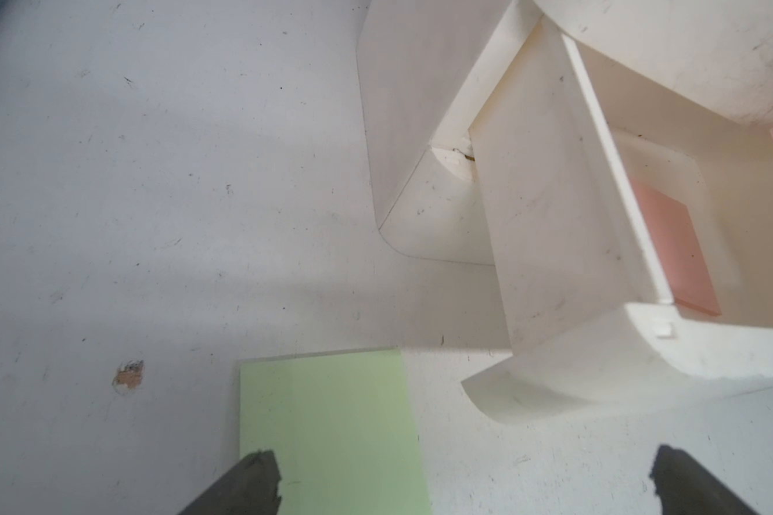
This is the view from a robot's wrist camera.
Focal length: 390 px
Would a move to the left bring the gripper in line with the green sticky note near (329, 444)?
yes
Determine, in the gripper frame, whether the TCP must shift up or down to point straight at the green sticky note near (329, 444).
Shift down.
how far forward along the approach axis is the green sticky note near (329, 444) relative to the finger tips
Something like 5.7 cm.
